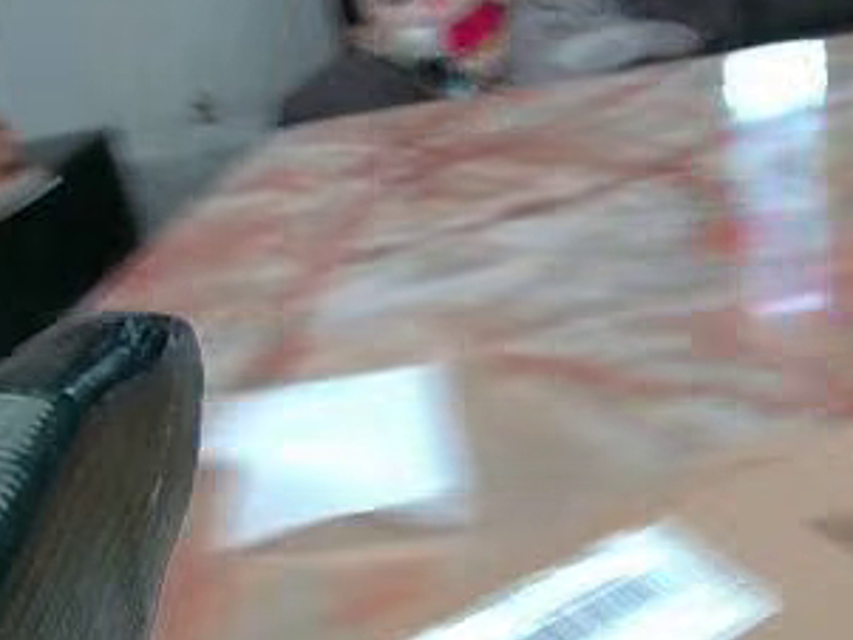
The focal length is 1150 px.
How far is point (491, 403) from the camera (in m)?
0.457
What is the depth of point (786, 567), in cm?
31.4
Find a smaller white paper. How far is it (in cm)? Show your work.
Location: (347, 448)
Opposite edges: (229, 474), (462, 440)
Apparent size = √((462 − 229)² + (474 − 440)²) = 235 px
Physical size ≈ 9.1 cm
Distance = focal length × physical size / apparent size = 1150 × 9.1 / 235 = 44.5 cm
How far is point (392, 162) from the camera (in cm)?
85.4
